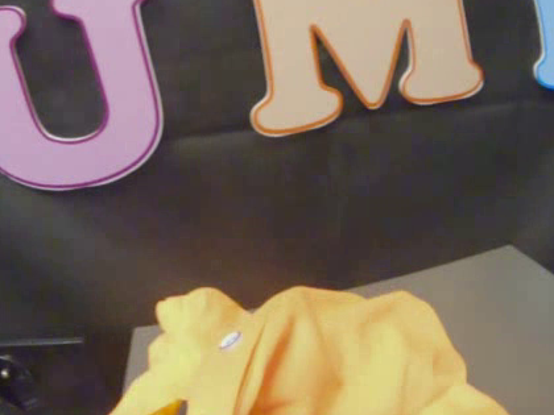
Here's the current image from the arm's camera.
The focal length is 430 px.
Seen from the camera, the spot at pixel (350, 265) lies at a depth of 621 mm.
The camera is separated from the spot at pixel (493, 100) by 543 mm.
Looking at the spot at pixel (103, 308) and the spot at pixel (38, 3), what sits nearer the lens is the spot at pixel (38, 3).
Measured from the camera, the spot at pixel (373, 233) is 605 mm away.
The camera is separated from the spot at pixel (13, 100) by 453 mm.
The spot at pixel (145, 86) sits 469 mm from the camera.
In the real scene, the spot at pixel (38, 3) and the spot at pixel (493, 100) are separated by 608 mm, point to point.
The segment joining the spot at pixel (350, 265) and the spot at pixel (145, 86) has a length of 396 mm.
